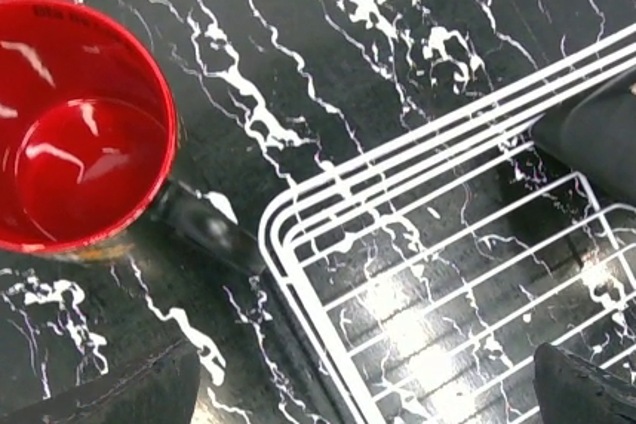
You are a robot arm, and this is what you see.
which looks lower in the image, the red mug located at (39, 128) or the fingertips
The fingertips
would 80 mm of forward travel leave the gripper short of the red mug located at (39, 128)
Yes
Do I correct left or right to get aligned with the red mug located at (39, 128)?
left
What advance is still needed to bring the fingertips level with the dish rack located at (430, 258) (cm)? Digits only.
17.3
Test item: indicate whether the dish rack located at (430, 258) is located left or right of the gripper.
right
